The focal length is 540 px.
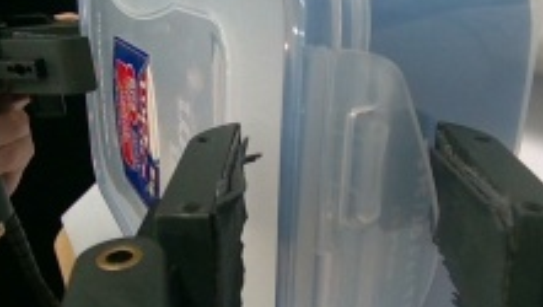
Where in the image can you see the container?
(192, 1)

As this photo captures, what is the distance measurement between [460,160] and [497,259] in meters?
0.019

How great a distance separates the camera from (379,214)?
95mm

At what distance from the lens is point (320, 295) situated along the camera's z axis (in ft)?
0.315

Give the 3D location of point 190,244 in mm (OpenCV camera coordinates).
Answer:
(-10, 12, 71)

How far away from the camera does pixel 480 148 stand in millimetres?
87

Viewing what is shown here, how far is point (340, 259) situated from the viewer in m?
0.095

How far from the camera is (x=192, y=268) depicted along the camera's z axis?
2.82 inches

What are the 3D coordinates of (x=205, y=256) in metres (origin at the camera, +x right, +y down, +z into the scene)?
(-0.009, 0.014, 0.071)

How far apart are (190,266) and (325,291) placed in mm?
33

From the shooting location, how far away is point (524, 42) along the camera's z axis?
10.9 cm

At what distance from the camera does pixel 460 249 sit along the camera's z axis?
86 mm

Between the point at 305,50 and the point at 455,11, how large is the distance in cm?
3.3

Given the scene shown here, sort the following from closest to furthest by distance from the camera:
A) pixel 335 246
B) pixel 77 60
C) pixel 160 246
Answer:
pixel 160 246 < pixel 335 246 < pixel 77 60

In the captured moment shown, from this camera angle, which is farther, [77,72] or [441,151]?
[77,72]

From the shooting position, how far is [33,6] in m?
1.061

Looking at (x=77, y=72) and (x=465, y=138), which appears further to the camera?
(x=77, y=72)

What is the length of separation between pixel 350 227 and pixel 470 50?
41 mm
